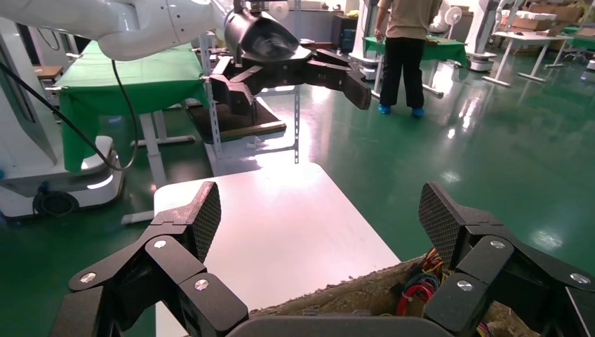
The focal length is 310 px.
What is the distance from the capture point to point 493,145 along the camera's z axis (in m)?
2.60

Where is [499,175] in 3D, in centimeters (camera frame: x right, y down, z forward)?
(146.5, 2.3, 222.7)

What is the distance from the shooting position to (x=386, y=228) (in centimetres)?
169.1

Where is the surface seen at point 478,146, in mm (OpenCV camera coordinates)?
(1518, -217, 2574)

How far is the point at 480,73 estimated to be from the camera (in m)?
4.57

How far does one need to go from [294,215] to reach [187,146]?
1.87 metres

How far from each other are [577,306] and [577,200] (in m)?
2.62

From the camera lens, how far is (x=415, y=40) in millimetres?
2792

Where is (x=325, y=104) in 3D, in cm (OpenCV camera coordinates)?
(27.3, -70.9, 324.2)

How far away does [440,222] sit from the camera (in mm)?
127

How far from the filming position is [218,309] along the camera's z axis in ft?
0.24

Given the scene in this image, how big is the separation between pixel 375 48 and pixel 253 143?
230.7cm

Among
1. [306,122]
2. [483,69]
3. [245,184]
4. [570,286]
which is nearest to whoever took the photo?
[570,286]

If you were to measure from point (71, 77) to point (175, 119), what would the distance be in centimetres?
162.7

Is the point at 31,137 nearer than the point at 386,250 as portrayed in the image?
No

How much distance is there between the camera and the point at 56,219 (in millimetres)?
1759

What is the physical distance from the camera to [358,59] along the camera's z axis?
3.98 metres

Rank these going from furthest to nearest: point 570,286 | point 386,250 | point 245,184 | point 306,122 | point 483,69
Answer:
1. point 483,69
2. point 306,122
3. point 245,184
4. point 386,250
5. point 570,286

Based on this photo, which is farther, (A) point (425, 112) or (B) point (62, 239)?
(A) point (425, 112)

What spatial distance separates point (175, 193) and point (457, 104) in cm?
334.7

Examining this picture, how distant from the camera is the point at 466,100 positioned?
352.9 cm

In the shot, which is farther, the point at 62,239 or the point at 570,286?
the point at 62,239

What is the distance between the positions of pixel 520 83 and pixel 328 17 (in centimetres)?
287.9
